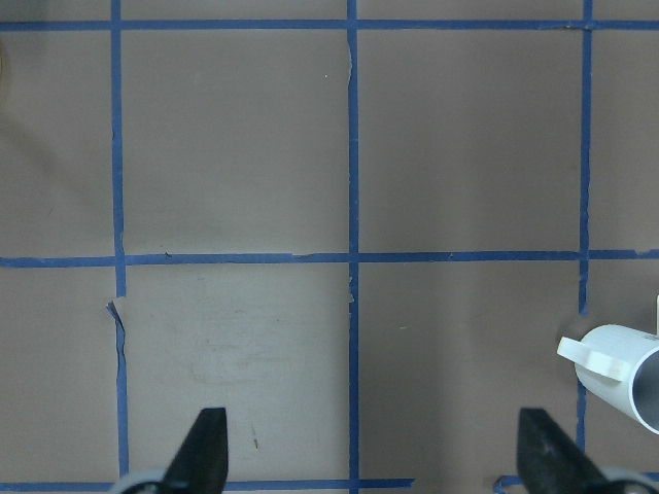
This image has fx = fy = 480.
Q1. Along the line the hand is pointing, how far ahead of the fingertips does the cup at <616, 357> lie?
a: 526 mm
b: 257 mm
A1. b

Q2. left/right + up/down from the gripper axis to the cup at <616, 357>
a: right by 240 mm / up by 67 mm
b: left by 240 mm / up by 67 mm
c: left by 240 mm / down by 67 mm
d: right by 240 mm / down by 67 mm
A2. d

